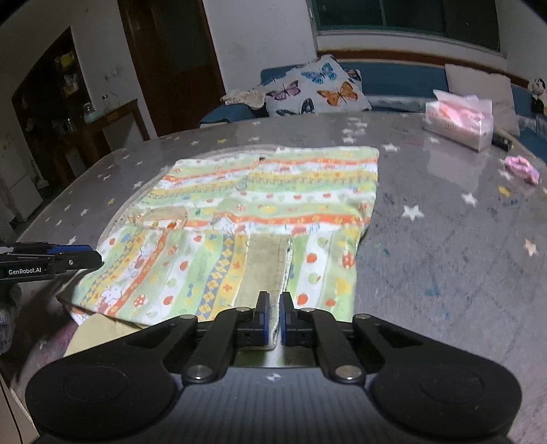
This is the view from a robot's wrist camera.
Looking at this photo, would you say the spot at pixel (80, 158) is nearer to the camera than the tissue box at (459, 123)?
Nope.

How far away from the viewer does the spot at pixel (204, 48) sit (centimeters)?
171.7cm.

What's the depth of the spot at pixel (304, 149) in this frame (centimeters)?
36.8cm.

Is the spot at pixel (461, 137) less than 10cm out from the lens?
Nope.

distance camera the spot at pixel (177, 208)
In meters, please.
0.304m.

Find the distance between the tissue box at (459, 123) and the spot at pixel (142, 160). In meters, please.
0.655m.

